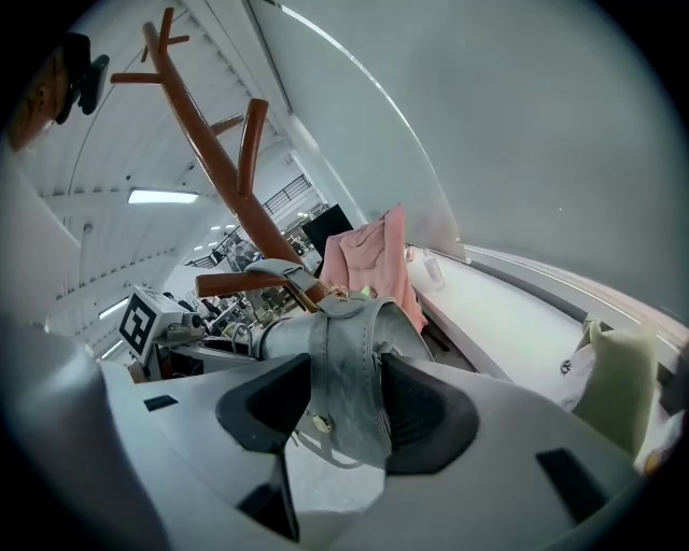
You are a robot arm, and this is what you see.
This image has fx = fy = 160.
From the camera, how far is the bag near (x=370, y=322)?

I'd estimate 9.5 centimetres.

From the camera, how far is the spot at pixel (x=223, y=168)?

I'd estimate 13.4 centimetres.

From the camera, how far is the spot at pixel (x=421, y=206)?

I'd estimate 70.8 centimetres.

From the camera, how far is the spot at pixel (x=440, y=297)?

I'd estimate 72.5 centimetres.

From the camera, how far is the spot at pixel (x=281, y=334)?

I'd estimate 12.1 centimetres.

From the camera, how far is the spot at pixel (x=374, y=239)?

I'd estimate 80.4 centimetres.

